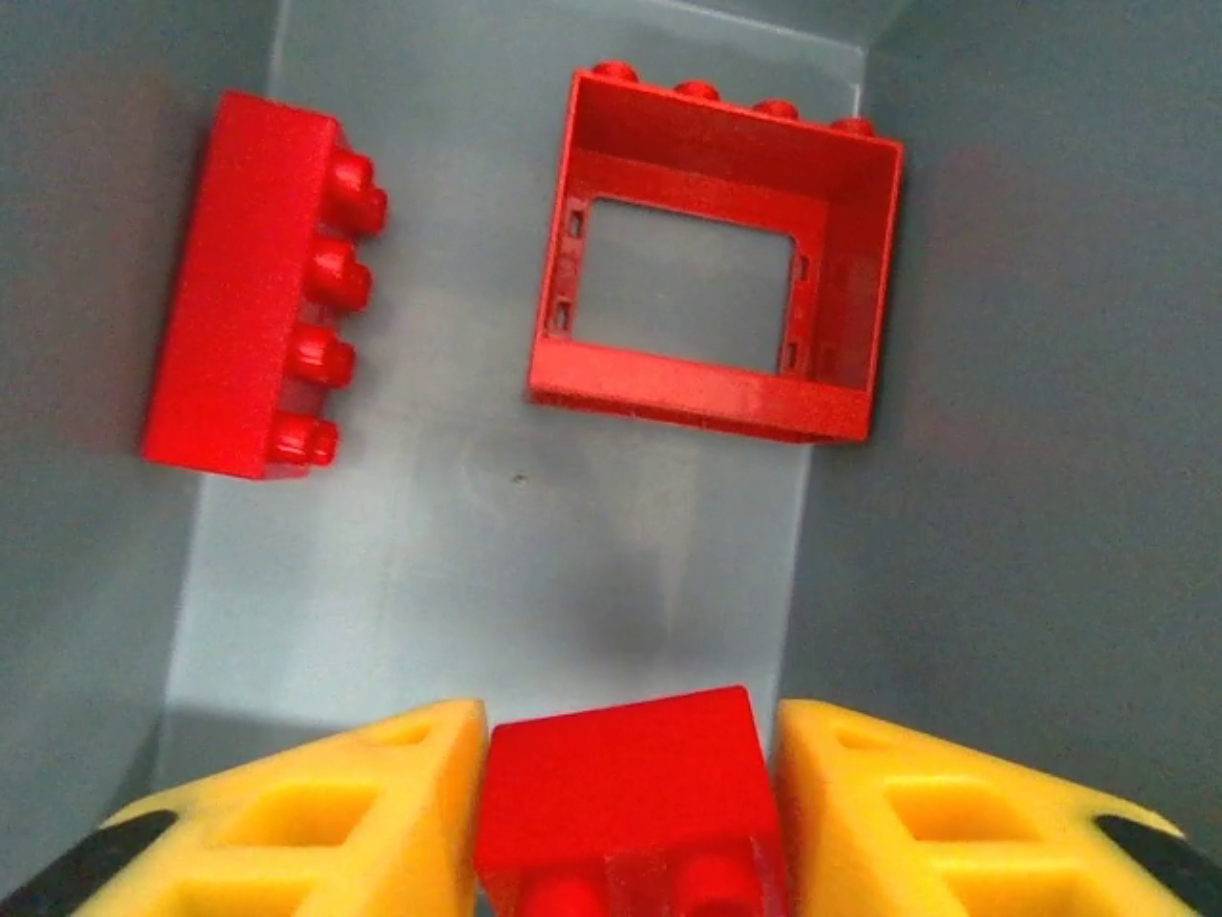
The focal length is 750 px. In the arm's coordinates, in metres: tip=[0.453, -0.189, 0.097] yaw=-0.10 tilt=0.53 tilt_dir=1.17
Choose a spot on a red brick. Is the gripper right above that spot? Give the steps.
Red brick: at (621, 803)
Where the gripper would land: (630, 741)
Gap right in the picture ≈ -0.005 m
Gap up in the picture ≈ 0.000 m
Picture right, in the arm's axes = (cos(yaw), sin(yaw)) = (cos(-0.10), sin(-0.10)) = (0.995, -0.100)
Picture up, in the arm's axes = (-sin(yaw), cos(yaw)) = (0.100, 0.995)
Move = gap right × picture right + gap up × picture up = -0.005 × (0.995, -0.100) + 0.000 × (0.100, 0.995) = (-0.005, 0.001) m
Goal = tip + move = (0.453, -0.189) + (-0.005, 0.001) = (0.448, -0.188) m
Distance to move = √((-0.005)² + 0.001²) = 0.005 m
Lined up (within 0.02 m)? 0.005 < 0.02, so yes
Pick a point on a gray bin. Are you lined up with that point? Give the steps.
Gray bin: at (1032, 383)
Where the gripper would land: (630, 741)
Gap right in the picture ≈ 0.057 m
Gap up in the picture ≈ 0.046 m
Picture right, in the arm's axes = (cos(yaw), sin(yaw)) = (cos(-0.10), sin(-0.10)) = (0.995, -0.100)
Picture up, in the arm's axes = (-sin(yaw), cos(yaw)) = (0.100, 0.995)
Move = gap right × picture right + gap up × picture up = 0.057 × (0.995, -0.100) + 0.046 × (0.100, 0.995) = (0.061, 0.040) m
Goal = tip + move = (0.453, -0.189) + (0.061, 0.040) = (0.514, -0.149) m
Distance to move = √(0.061² + 0.040²) = 0.073 m
Lined up (within 0.02 m)? 0.073 ≥ 0.02, so no
